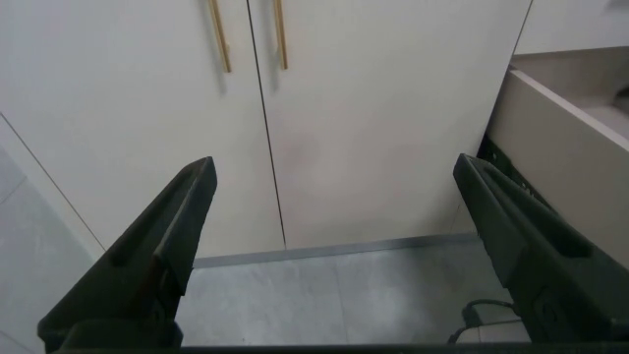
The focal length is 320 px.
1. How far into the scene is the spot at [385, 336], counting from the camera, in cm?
73.7 cm
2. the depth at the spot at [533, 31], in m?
0.501 m
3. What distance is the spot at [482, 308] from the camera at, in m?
0.776 m
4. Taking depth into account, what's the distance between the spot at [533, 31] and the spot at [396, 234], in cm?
50.1 cm
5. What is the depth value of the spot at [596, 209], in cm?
43.0 cm
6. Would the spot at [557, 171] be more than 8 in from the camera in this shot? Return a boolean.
true
